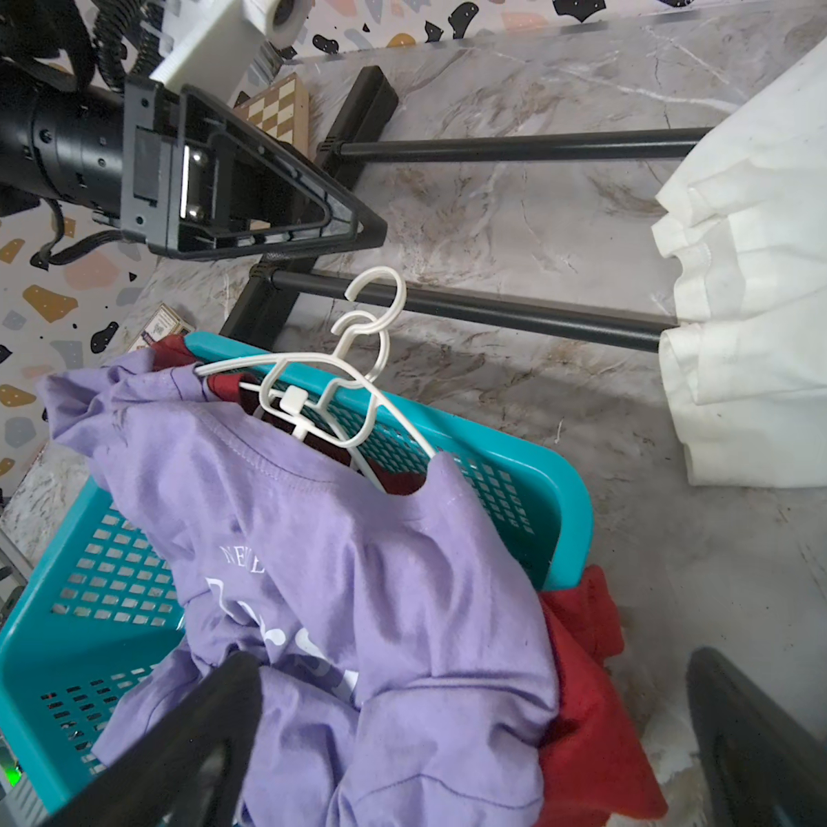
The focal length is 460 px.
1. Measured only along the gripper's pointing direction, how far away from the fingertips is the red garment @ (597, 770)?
2.7 cm.
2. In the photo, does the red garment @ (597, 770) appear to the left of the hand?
No.
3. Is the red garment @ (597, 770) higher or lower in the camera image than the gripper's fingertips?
Lower.
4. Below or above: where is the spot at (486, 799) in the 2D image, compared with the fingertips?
Below.
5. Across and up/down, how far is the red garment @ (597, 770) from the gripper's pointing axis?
Right 4.1 cm / down 8.4 cm.
